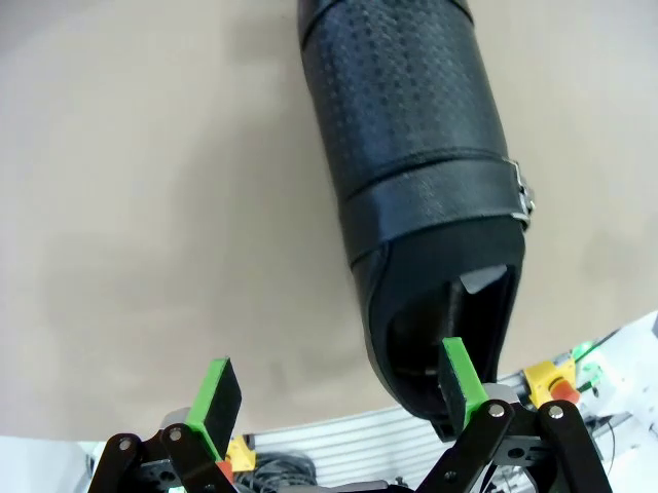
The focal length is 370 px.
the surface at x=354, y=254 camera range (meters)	0.149
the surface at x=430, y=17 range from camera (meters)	0.128
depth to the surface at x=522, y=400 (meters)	0.537
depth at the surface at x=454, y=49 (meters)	0.131
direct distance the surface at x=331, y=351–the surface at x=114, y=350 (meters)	0.163
